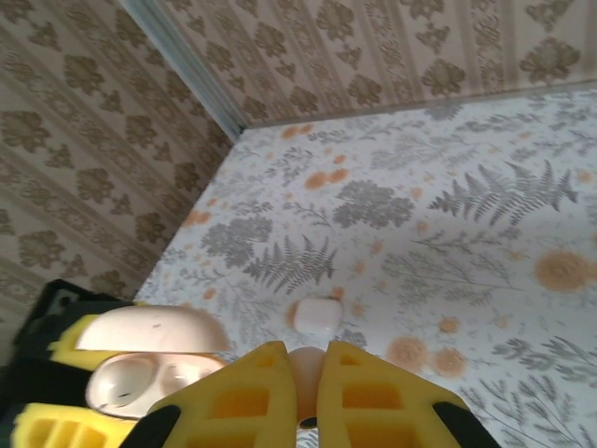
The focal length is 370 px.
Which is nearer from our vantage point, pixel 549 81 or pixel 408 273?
pixel 408 273

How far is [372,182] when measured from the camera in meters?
0.549

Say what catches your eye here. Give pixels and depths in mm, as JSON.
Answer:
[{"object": "earbud", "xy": [306, 377], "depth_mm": 79}, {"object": "worktop", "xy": [448, 233], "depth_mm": 437}, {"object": "case", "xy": [140, 384], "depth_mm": 122}]

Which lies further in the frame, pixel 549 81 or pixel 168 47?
pixel 168 47

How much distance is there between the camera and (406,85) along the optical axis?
2.041 ft

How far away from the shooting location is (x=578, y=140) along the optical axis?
0.427 m

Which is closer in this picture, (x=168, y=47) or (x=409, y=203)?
(x=409, y=203)

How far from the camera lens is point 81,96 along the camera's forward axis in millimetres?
639

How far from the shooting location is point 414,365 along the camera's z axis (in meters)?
0.368

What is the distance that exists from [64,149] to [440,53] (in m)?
0.641

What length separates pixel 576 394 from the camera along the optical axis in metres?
0.294

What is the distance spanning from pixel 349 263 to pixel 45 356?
37.3 centimetres

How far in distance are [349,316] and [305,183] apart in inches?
10.50

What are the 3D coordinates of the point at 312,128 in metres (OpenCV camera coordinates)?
(0.023, -0.187, 0.717)

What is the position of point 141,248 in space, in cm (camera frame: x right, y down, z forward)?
(-33.0, 5.2, 74.9)

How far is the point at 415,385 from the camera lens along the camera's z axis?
0.069m

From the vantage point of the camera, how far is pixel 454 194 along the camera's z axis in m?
0.466

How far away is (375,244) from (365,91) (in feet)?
1.089
